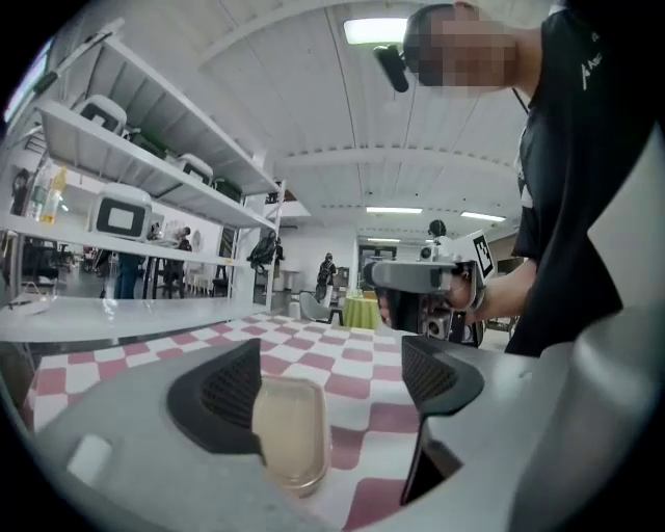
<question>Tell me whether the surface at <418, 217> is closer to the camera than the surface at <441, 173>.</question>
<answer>No.</answer>
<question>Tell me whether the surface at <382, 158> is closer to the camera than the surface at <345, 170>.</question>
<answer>Yes.</answer>
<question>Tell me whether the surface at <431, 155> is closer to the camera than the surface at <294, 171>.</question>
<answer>Yes.</answer>
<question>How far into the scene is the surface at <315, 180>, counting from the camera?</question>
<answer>Approximately 3.24 m.</answer>
